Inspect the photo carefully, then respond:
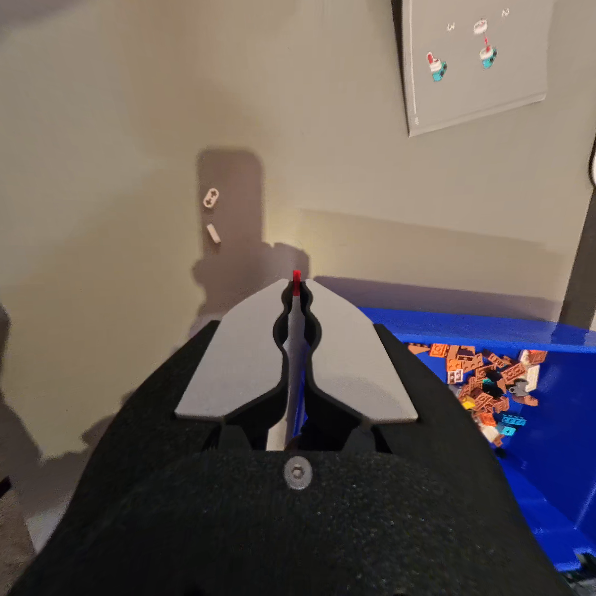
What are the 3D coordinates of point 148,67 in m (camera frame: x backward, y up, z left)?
(-0.173, 0.160, 0.104)

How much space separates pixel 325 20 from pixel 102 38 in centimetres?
15.3

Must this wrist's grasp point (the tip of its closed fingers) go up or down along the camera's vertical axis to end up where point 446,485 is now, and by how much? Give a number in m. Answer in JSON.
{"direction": "down", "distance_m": 0.045}

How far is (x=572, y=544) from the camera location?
23.4 cm

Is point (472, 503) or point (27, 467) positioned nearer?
point (472, 503)

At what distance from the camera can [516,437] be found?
0.995 ft

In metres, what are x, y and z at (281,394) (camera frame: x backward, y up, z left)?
(-0.072, -0.028, 0.005)

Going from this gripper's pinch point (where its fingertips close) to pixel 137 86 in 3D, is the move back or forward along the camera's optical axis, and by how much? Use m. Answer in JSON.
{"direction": "forward", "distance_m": 0.031}

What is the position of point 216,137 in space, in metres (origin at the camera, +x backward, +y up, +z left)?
(-0.190, 0.121, 0.062)

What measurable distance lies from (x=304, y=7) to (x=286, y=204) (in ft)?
0.43

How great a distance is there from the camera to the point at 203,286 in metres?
0.21

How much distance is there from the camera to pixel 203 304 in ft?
0.72

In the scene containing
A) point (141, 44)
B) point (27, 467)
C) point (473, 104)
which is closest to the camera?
point (141, 44)

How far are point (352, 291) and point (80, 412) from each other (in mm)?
271

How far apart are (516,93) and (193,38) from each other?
0.26 m

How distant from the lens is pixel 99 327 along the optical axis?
211 millimetres

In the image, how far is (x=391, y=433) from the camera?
0.201 feet

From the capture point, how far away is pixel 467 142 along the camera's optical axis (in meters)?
0.22

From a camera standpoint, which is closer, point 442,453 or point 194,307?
point 442,453

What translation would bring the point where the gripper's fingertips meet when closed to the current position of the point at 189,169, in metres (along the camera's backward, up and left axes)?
(-0.048, 0.091, 0.083)

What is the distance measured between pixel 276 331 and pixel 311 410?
0.099ft

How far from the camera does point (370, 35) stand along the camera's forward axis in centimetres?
18.8

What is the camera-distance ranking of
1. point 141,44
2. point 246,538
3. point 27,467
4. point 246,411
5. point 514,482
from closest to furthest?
1. point 246,538
2. point 246,411
3. point 141,44
4. point 27,467
5. point 514,482

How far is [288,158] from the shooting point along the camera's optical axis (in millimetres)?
201

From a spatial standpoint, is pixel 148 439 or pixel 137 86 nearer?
pixel 148 439

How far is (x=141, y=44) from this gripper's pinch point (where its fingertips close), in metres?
0.20

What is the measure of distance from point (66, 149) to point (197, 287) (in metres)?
0.13
